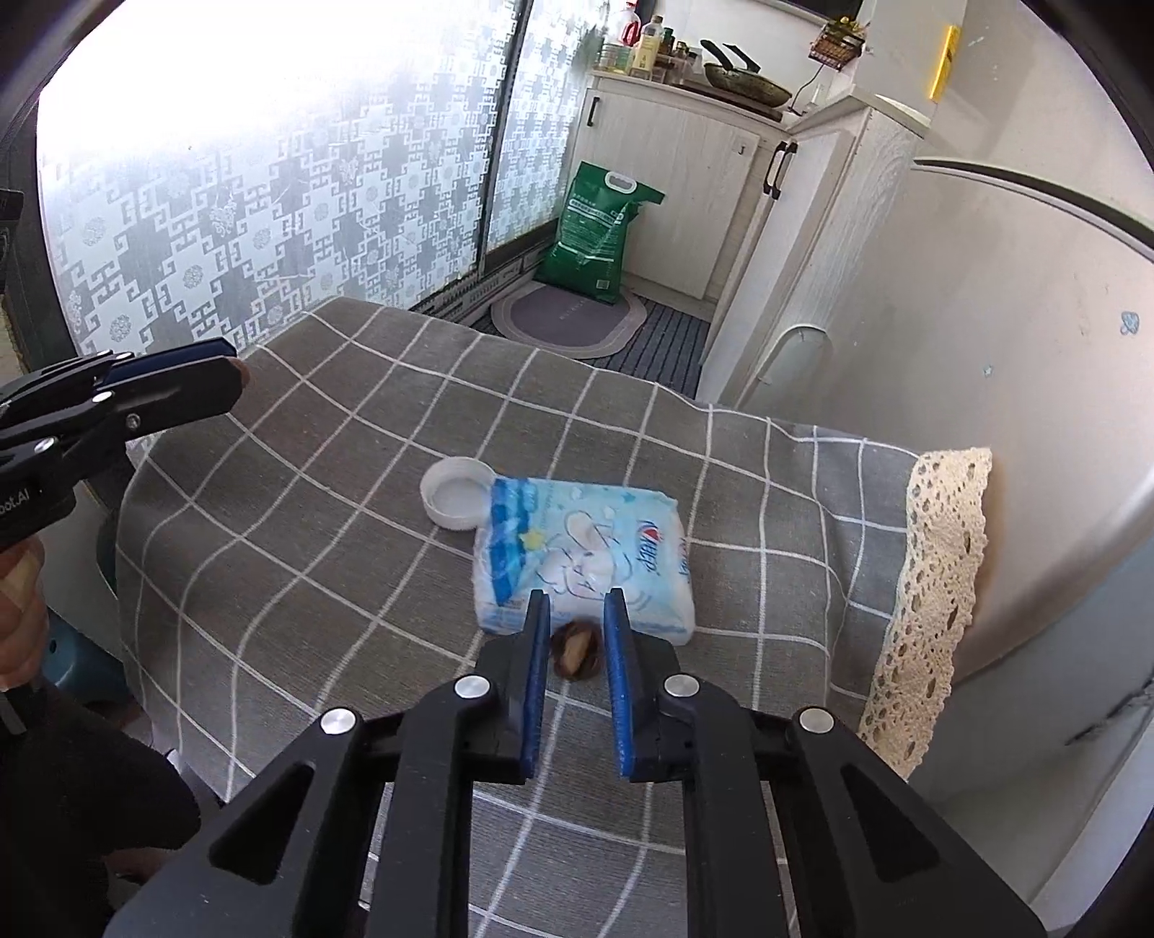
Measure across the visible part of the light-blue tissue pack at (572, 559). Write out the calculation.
Physical span ≈ 7.3 cm
Endpoints: (473, 553), (687, 566)
Span in the image = √((687 - 473)² + (566 - 553)²) = 214 px
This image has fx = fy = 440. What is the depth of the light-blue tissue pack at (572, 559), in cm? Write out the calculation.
Distance = focal length · physical span / span in the image = 440 · 7.3 / 214 = 15.0 cm
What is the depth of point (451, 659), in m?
0.127
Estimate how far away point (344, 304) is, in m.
0.217
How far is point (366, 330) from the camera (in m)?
0.214
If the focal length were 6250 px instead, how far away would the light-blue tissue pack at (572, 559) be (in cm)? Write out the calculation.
Distance = focal length · physical span / span in the image = 6250 · 7.3 / 214 = 213.2 cm
